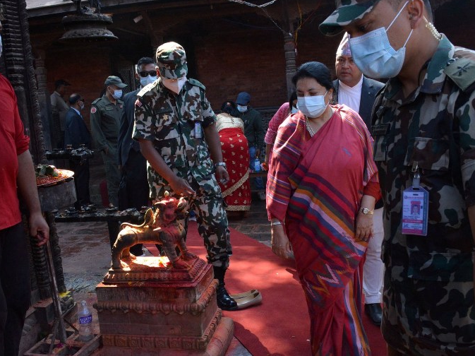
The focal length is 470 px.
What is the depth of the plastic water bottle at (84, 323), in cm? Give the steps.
Edge pixels: (83, 300), (86, 341)
Actual size: about 28.8 cm
Apparent size = sqrt((86 - 83)^2 + (341 - 300)^2) = 41 px
Depth = focal length * actual size / apparent size = 470 * 28.8 / 41 = 330.1 cm
